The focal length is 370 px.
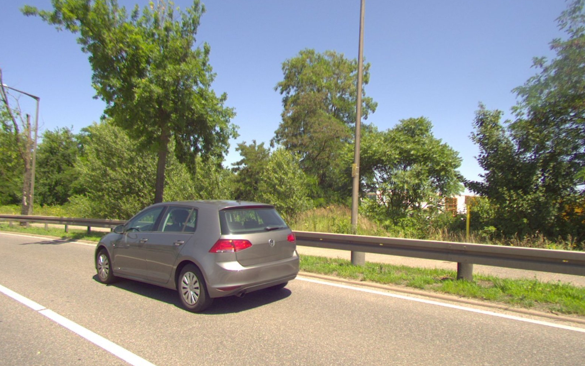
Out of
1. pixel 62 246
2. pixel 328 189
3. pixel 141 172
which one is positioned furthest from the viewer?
pixel 328 189

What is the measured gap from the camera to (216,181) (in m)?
19.2

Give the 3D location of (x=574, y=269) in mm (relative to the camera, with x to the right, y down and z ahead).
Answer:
(3579, 1068, 4704)

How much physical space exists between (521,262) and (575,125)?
5.76 meters

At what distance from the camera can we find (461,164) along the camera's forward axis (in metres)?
15.8

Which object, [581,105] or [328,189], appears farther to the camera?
[328,189]

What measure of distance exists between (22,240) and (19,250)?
3.65 meters

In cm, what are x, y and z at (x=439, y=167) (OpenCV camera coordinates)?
(622, -63, 1573)

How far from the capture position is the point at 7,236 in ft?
51.8

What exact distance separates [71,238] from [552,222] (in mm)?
15261

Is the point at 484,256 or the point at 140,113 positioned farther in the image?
the point at 140,113

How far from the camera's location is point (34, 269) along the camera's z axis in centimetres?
795

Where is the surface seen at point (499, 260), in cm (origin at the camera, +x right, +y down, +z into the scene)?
(293, 107, 524)

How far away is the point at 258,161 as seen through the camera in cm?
2735

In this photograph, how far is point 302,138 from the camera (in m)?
27.3

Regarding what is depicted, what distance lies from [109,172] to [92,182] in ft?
6.83

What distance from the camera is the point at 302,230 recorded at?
15.0 ft

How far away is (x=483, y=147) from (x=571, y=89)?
2.34 m

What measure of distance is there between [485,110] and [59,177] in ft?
145

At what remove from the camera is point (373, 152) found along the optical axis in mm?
16217

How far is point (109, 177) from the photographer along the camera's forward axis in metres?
24.5

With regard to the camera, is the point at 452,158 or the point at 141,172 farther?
the point at 141,172

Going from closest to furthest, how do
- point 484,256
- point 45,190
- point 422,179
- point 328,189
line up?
point 484,256 < point 422,179 < point 328,189 < point 45,190
